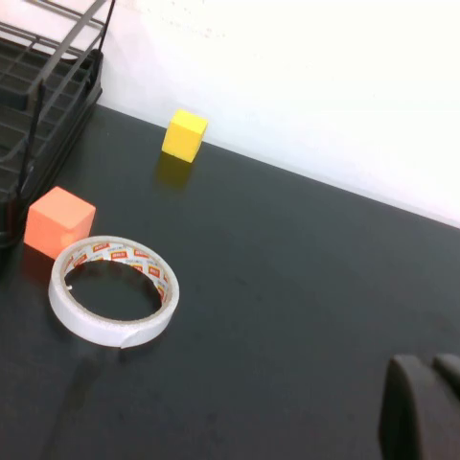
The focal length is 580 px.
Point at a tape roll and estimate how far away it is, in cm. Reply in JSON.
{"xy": [112, 333], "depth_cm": 40.0}
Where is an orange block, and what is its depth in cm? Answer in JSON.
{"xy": [60, 219], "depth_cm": 43.4}
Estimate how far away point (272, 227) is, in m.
0.580
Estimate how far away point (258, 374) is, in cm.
43.4
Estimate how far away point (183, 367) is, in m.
0.416
